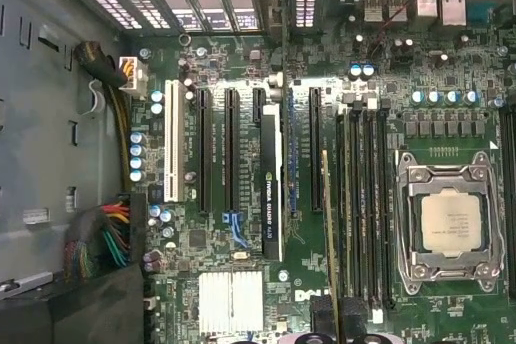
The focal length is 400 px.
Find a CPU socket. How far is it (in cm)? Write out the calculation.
Position in the image: (446, 204)
Opposite edges: (446, 165), (451, 280)
Size in pixels = √((451 − 446)² + (280 − 165)²) = 115 px
Actual size ≈ 8.3 cm
Depth = focal length × actual size / size in pixels = 400 × 8.3 / 115 = 28.9 cm
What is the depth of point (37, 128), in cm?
19.7
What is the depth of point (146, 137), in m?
0.286
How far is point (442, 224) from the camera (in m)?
0.284
